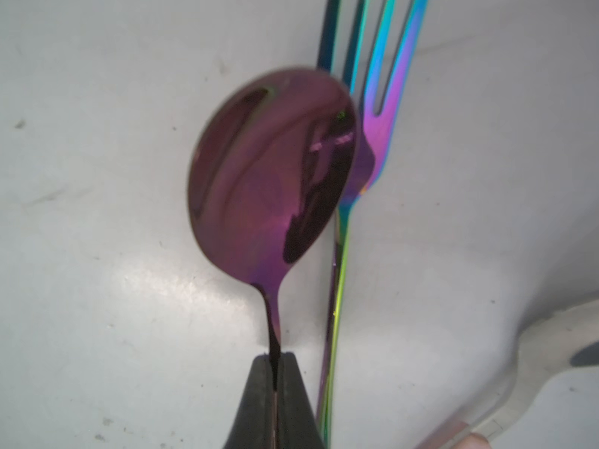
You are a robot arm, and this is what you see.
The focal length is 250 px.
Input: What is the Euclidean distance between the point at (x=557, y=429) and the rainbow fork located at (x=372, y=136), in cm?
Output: 15.7
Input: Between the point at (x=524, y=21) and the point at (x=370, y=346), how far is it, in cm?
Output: 10.5
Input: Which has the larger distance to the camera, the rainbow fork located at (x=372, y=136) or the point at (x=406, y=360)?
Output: point at (x=406, y=360)
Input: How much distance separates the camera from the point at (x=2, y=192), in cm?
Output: 7.4
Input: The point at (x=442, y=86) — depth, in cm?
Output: 7.5
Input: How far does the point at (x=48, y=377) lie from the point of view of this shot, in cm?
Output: 10.0
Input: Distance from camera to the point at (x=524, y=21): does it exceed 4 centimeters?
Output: yes
